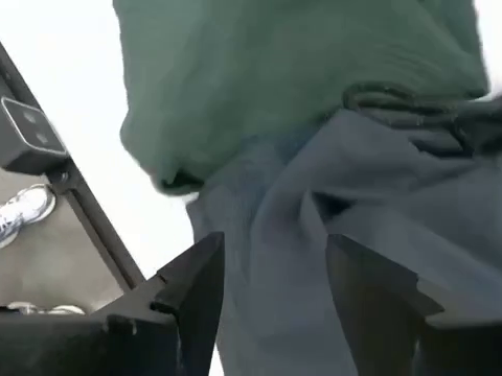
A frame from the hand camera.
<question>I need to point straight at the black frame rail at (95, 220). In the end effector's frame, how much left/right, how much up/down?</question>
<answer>Shift 13.3 centimeters left and 6.6 centimeters down.</answer>
